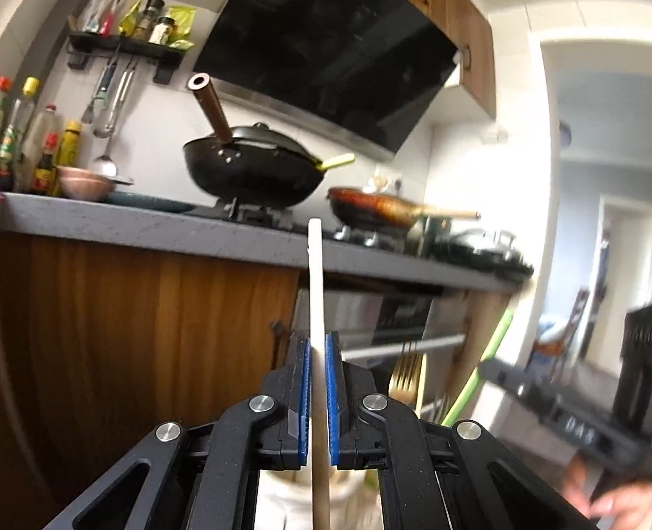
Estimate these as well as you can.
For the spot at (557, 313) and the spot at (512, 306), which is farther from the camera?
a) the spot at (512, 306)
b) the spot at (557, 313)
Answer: b
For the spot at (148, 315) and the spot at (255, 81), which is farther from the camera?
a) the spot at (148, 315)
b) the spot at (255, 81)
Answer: b
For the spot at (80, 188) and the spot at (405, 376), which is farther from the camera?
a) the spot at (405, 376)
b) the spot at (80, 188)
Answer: b
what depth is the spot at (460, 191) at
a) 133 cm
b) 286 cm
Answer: a
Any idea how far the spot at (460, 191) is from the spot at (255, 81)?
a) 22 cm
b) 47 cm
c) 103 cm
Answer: c
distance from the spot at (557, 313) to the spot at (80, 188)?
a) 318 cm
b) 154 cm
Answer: a
